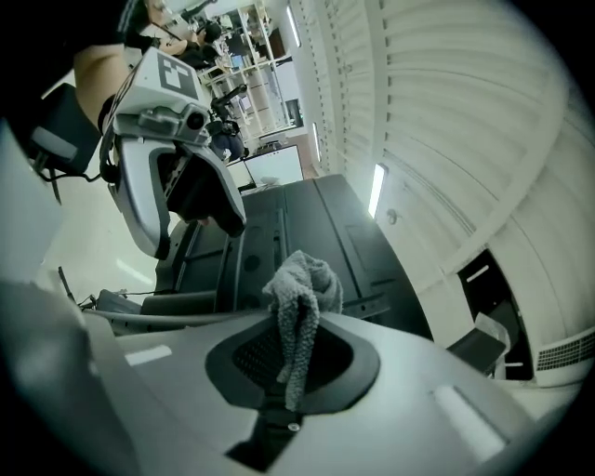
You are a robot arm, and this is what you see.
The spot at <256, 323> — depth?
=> 74 mm.
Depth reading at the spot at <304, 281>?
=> 101 mm.
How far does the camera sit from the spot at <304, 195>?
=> 443 mm.
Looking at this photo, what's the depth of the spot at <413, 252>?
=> 1577 mm.
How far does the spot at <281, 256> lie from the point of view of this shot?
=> 214 mm.
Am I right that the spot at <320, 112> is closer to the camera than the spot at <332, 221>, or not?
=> No.
